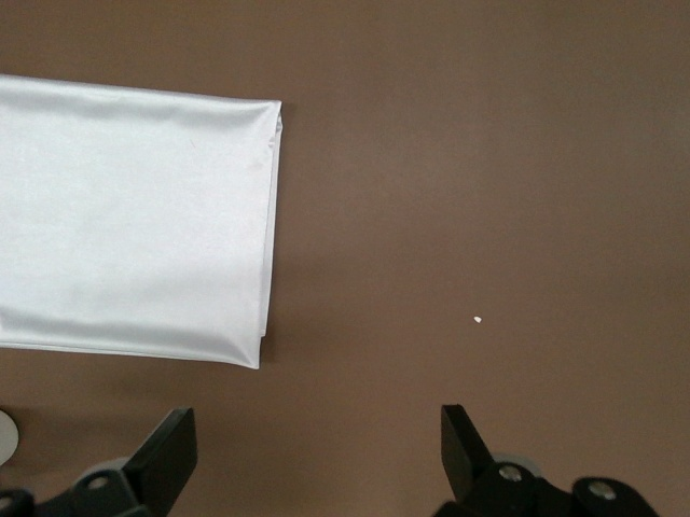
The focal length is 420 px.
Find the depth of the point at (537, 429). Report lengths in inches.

Around 23.5 in.

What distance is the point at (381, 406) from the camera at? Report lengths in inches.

23.1 in or so.

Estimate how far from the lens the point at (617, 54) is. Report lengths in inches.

It's roughly 21.5 in from the lens.

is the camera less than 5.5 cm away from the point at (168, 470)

nope

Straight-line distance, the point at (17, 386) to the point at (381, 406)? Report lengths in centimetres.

I get 50.0 cm.

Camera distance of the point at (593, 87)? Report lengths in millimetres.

Looks like 549 mm.

